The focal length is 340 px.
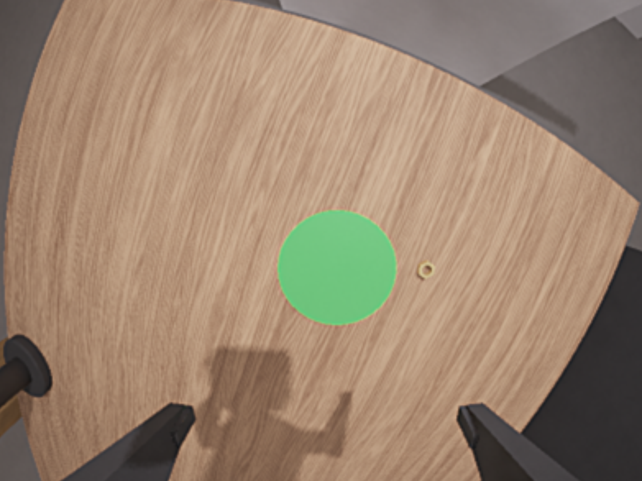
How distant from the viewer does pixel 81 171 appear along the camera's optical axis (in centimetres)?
27.0

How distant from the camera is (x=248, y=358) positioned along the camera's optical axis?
298 mm

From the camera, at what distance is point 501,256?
26.9 centimetres

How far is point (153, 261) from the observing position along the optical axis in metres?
0.283

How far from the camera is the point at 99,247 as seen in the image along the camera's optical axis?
283mm

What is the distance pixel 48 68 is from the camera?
249 mm

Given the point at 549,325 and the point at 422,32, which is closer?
the point at 549,325

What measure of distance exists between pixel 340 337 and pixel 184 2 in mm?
336

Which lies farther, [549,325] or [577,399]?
[577,399]

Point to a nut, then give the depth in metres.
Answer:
[429,273], 0.270 metres

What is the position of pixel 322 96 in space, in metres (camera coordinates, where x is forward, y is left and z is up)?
(0.251, 0.000, 0.114)

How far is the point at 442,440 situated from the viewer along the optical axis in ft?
1.020

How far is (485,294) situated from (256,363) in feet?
0.720

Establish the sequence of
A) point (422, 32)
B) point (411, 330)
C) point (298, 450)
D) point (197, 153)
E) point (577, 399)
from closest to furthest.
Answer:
point (197, 153) < point (411, 330) < point (298, 450) < point (577, 399) < point (422, 32)

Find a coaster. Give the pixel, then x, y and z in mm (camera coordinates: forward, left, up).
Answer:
[337,266], at (273, -13, -21)

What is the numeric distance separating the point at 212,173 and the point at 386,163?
0.462ft

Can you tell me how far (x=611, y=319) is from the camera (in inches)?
19.09

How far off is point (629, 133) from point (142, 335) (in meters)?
1.670

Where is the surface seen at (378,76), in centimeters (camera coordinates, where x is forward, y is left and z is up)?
(24.6, -4.4, 13.1)
